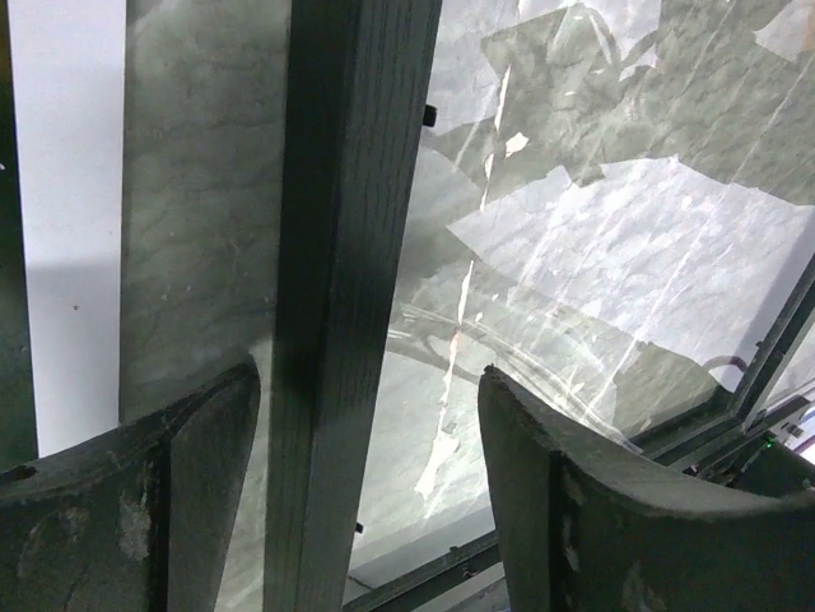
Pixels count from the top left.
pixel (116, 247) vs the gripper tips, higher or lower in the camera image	higher
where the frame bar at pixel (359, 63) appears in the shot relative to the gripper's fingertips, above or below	above
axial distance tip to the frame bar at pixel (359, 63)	2.2 cm
